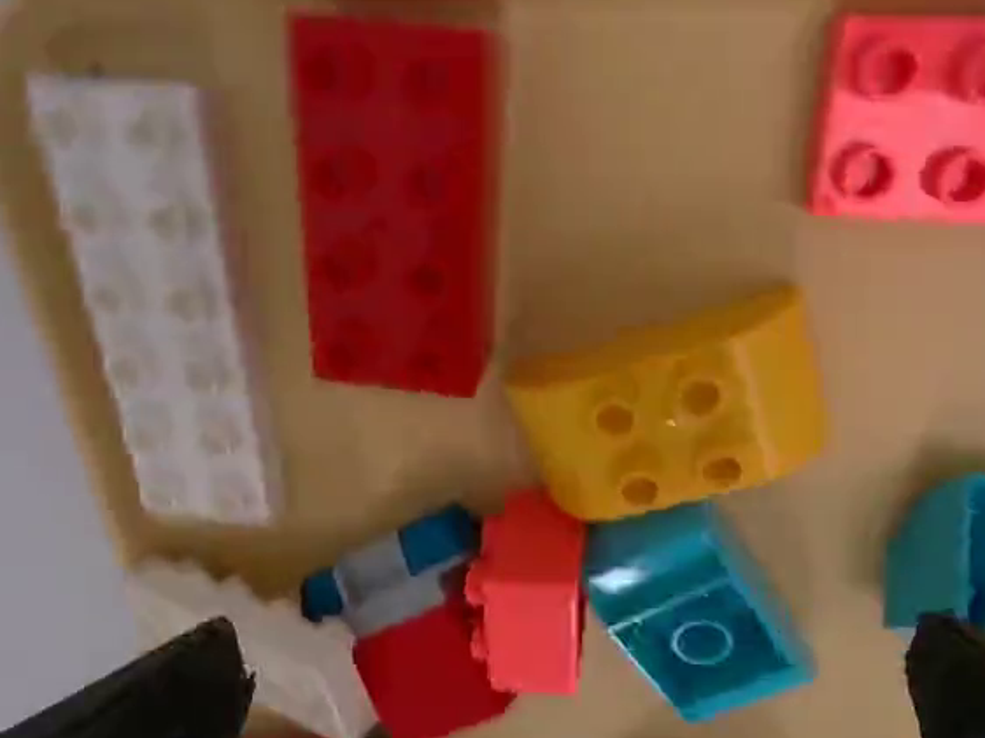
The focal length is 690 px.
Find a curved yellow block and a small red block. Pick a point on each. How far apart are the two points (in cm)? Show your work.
Curved yellow block: pixel (684, 407), depth ≈ 13.3 cm
Small red block: pixel (530, 610), depth ≈ 14.4 cm
Gap across the image ≈ 5.3 cm
Depth gap = 14.4 - 13.3 = 1.1 cm
Straight-line distance = √(gap across the image² + depth gap²) = √(5.3² + 1.1²) = 5.4 cm
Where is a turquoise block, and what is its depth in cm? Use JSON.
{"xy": [675, 546], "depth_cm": 14.6}
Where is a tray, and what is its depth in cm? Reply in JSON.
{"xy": [649, 120], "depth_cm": 12.9}
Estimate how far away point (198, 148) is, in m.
0.133
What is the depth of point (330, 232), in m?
0.123
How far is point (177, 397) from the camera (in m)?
0.158
